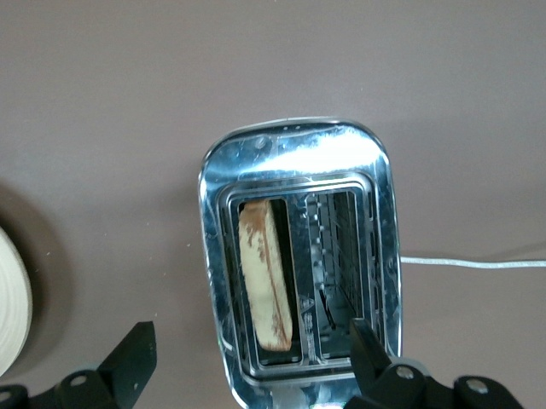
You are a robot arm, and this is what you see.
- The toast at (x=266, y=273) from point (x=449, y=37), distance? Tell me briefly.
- Roughly 15.0 in in a straight line.
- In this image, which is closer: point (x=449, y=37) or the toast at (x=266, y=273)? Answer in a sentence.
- The toast at (x=266, y=273) is in front.
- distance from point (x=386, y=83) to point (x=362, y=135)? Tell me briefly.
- Best guess: 8.1 in.
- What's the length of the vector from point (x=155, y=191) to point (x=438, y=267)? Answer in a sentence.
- That's roughly 15.3 in.
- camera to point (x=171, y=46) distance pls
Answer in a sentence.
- Its depth is about 15.8 in.
